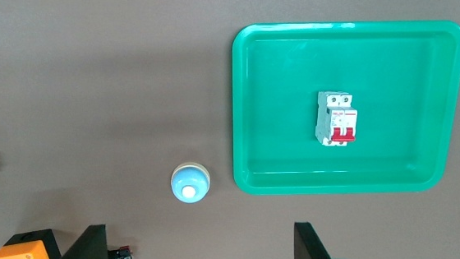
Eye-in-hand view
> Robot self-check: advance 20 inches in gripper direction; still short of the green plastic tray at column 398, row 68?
no
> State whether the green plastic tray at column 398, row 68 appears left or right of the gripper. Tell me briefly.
Right, no doubt.
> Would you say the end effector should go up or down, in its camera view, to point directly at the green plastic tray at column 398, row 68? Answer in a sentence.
The answer is up.
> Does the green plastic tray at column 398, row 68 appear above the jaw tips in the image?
Yes.
